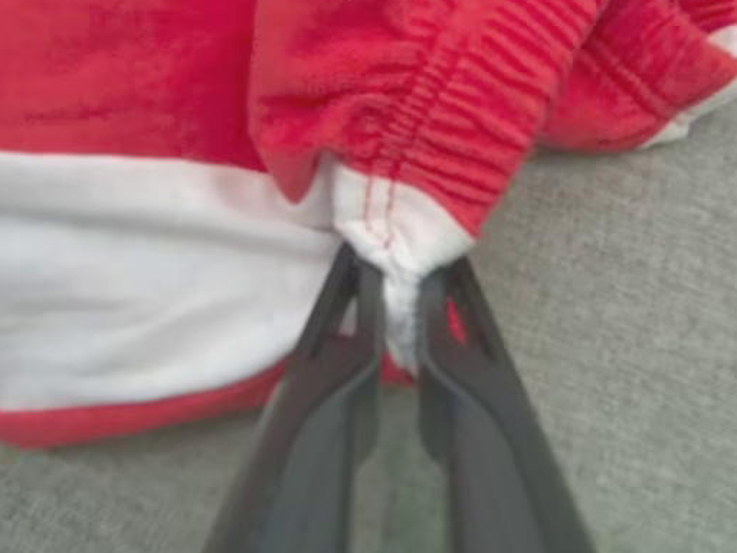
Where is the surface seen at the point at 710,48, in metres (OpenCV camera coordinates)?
(0.062, -0.041, 0.121)

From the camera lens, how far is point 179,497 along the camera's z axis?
107 mm

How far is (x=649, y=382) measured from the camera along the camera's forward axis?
4.52 inches

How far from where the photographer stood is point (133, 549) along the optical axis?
0.10 m

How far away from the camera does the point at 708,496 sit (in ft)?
0.35

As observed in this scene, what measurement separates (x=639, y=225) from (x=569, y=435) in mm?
43

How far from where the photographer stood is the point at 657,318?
0.393 ft

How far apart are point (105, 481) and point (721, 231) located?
0.374 feet

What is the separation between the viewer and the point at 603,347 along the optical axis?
4.63 inches

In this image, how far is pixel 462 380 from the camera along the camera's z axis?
0.246ft

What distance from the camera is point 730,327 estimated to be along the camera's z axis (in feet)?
0.39

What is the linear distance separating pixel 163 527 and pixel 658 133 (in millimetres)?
111

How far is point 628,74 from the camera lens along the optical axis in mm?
124

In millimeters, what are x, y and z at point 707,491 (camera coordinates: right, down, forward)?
(52, 33, 107)

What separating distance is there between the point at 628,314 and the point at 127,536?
8.6 cm

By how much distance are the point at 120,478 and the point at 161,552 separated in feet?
0.04

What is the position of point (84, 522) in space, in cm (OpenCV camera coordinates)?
(-4.1, 3.5, 10.6)
